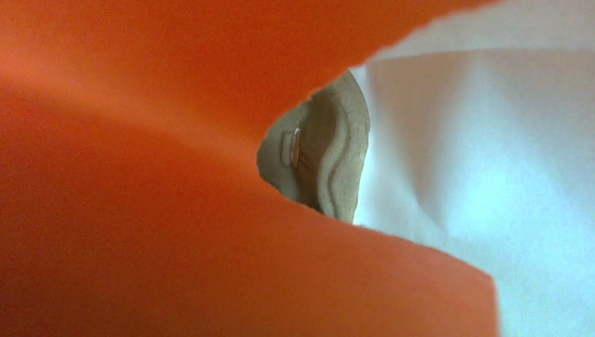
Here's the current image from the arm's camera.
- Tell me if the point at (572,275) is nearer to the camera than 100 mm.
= No
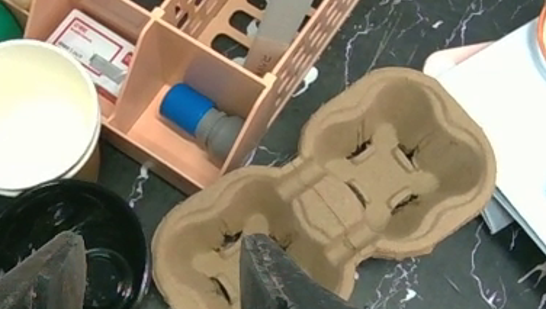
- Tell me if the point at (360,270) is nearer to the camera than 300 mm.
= No
